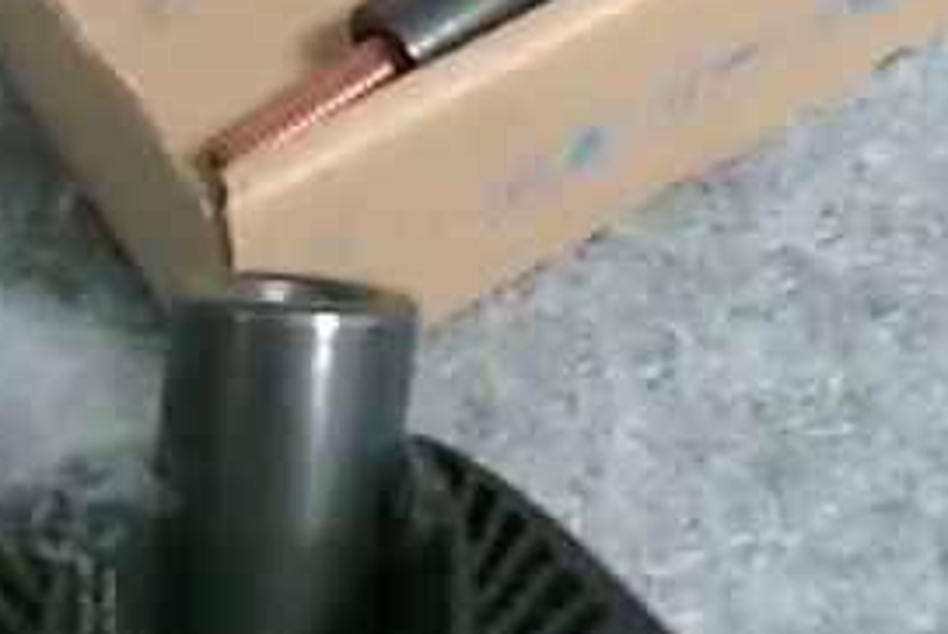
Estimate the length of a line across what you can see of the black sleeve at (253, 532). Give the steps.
Physical size ≈ 1.9 cm
Edge pixels: (151, 519), (394, 551)
Size in the image = sqrt((394 - 151)^2 + (551 - 519)^2) = 245 px
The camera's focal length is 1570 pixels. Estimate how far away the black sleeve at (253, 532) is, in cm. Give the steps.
Depth = focal length * physical size / size in the image = 1570 * 1.9 / 245 = 12.2 cm
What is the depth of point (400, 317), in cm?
12.5
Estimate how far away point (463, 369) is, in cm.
19.4
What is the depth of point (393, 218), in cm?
16.7
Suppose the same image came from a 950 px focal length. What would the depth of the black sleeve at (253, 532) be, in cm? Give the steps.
Depth = focal length * physical size / size in the image = 950 * 1.9 / 245 = 7.4 cm
